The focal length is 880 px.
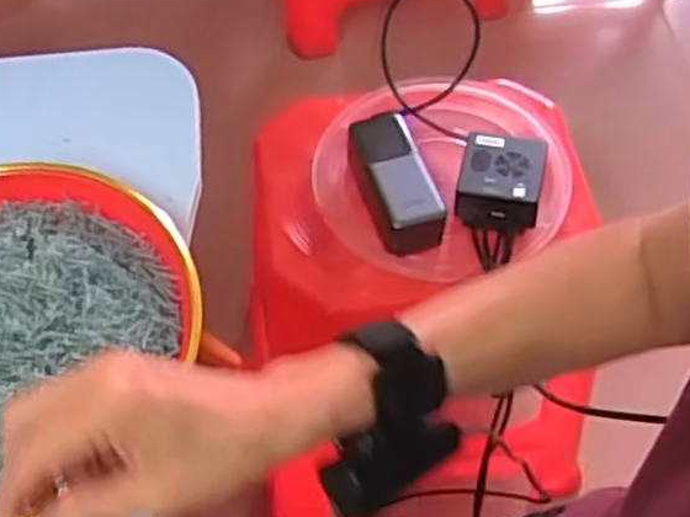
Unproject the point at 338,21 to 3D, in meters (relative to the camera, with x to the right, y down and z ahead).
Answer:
(-0.012, -0.432, 1.611)

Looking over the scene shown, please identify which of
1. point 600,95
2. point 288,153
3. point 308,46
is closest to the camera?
point 288,153

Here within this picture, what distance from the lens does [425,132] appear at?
89.0 centimetres

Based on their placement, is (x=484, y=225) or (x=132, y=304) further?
(x=484, y=225)

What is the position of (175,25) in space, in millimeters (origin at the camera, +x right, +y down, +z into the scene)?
(-357, -492, 1860)

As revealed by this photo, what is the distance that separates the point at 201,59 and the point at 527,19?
0.67 metres

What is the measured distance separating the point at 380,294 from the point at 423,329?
39.4cm

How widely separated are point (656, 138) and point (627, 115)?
4.66 inches

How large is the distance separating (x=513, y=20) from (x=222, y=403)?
5.016 ft

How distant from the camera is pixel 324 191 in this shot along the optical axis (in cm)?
87.8

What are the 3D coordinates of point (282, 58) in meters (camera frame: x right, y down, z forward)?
(-0.128, -0.412, 1.818)

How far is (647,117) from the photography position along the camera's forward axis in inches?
80.44

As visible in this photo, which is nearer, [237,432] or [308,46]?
[237,432]

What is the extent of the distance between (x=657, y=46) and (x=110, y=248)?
164.6 cm

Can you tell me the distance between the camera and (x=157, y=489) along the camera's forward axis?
354 mm

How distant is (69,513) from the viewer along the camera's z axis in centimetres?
36.4

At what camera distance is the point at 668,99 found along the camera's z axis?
2.02 m

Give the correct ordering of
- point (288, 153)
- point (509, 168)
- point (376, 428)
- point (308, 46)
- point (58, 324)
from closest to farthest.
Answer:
point (376, 428), point (58, 324), point (509, 168), point (288, 153), point (308, 46)

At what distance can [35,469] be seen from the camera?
1.182 feet

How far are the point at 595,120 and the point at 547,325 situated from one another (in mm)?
1713

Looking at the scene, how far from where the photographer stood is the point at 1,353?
0.47 metres

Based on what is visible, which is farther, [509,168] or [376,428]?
[509,168]

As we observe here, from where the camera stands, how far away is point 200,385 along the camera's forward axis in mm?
376
